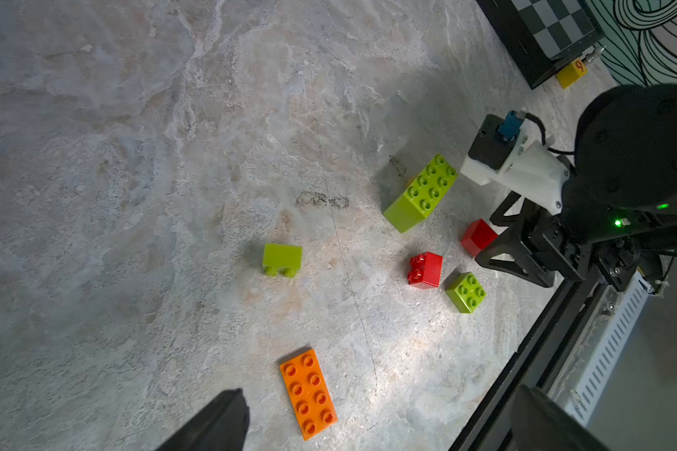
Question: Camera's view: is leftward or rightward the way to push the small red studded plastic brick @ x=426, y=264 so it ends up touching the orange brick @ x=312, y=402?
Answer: leftward

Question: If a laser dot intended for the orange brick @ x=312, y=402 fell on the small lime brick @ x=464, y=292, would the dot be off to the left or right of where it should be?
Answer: right

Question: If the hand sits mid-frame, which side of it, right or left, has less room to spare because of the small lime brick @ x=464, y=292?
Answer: right

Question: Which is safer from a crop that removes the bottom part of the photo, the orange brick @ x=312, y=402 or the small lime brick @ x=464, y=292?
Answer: the small lime brick

